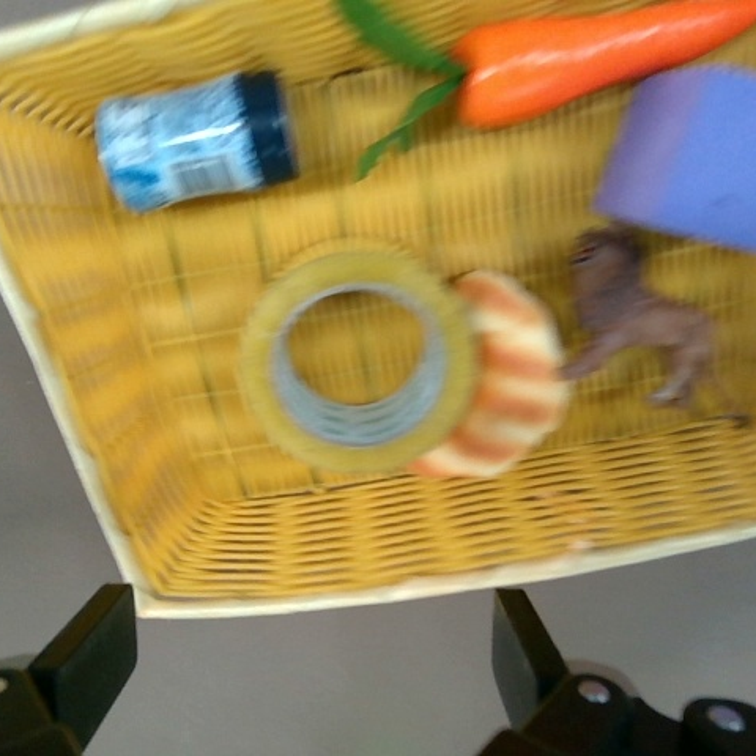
> Measuring how far the croissant located at (x=506, y=396) is from the tape located at (x=356, y=359), with the tape's end hooked on the croissant located at (x=506, y=396), which way does the tape run across the photo: left or right?
left
> Which way does the tape located at (x=356, y=359) slide in the picture if it's pulled toward the croissant located at (x=506, y=396), left or right?
right
